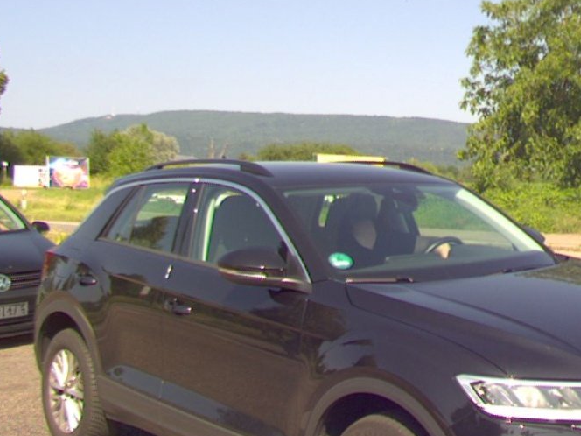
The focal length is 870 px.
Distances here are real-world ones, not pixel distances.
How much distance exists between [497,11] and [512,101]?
491 cm

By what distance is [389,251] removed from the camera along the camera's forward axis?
493 centimetres

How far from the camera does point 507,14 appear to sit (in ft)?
111

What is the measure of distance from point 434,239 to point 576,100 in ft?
95.7

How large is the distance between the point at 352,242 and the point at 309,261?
1.01 meters

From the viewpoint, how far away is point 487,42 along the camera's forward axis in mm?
36542

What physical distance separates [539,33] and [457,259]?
30.6 metres

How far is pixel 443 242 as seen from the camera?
4.82 m

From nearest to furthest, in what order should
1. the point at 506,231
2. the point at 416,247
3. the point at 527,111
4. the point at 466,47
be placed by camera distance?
the point at 506,231, the point at 416,247, the point at 527,111, the point at 466,47

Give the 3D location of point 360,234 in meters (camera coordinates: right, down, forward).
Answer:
(0.40, 0.09, 4.81)

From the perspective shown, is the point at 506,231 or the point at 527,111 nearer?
the point at 506,231

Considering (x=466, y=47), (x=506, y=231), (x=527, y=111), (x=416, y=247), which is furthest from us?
(x=466, y=47)

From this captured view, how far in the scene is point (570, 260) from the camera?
13.9 ft

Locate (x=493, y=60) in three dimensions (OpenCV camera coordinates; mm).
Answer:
(8358, -6286, 35013)

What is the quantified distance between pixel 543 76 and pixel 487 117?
5.42 metres

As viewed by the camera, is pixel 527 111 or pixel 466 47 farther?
pixel 466 47

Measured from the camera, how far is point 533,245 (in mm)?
4436

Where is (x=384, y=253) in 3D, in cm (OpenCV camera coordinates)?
(54, 19, 490)

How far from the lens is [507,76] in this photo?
112 feet

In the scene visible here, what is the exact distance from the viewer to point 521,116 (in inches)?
1207

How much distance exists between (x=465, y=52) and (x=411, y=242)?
32.6m

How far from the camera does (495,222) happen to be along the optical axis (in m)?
4.52
